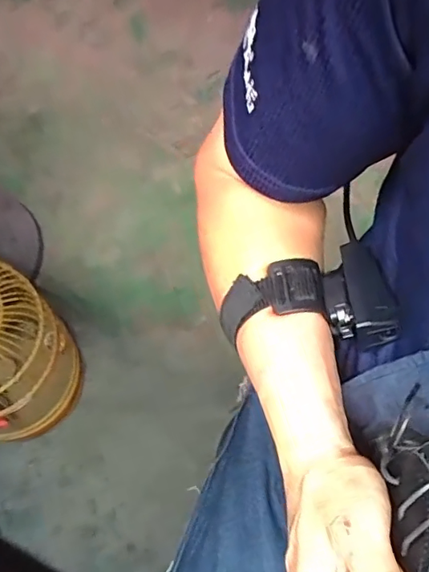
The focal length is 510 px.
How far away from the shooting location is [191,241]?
1.490 meters

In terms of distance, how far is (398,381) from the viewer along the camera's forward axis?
0.307m

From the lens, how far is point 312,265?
0.326 meters

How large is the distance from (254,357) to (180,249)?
1201 mm

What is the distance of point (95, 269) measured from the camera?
1.488 meters

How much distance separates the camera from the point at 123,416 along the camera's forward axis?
1215 millimetres

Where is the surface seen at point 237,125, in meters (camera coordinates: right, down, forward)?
(0.013, -0.082, 0.310)

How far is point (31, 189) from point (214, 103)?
69.8 cm

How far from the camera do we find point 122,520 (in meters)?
1.069

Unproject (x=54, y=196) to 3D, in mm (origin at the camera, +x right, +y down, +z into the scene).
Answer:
(-497, -245, 1694)

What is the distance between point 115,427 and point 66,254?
566mm

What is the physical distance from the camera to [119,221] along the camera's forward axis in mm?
1702

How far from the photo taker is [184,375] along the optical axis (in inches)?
50.74

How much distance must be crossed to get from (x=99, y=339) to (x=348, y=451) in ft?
3.847

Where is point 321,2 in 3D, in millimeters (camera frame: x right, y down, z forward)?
(42, -103, 227)

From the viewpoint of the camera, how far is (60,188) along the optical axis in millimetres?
1718
